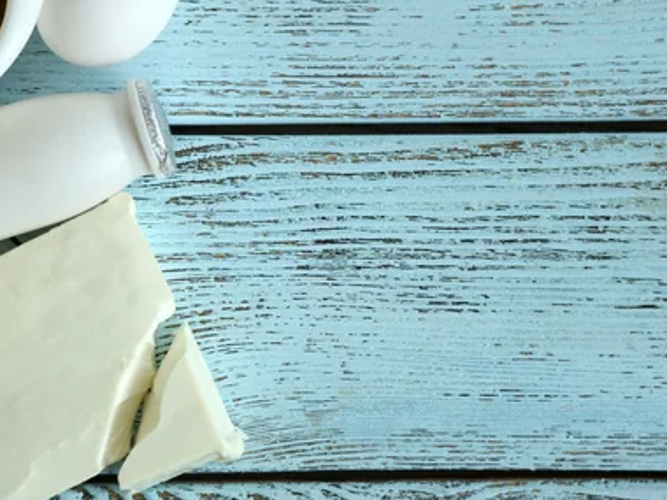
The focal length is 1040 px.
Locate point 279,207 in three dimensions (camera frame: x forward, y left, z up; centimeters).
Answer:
(46, 2, 2)

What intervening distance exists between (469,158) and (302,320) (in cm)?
10

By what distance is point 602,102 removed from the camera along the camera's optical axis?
1.50 feet

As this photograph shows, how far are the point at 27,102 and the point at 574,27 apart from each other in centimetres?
23

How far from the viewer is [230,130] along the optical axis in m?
0.45

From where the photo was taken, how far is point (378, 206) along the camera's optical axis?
0.46 meters

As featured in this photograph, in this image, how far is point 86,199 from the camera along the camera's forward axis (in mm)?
412

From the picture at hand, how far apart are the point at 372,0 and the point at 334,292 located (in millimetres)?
129

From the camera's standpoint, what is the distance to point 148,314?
43 cm

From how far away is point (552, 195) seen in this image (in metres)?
0.46

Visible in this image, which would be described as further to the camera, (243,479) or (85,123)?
(243,479)

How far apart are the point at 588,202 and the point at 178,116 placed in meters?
0.19

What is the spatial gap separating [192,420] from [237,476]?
0.19 ft

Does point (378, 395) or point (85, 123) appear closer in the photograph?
point (85, 123)

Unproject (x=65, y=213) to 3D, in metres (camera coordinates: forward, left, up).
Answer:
(0.42, 0.11, 0.01)

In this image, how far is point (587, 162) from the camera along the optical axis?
1.51 ft

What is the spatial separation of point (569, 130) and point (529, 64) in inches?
1.4

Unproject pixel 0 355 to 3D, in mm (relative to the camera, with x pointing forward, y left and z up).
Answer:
(433, 138, -44)

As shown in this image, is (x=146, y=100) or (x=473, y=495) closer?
(x=146, y=100)

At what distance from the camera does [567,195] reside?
0.46 m

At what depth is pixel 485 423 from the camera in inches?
18.7
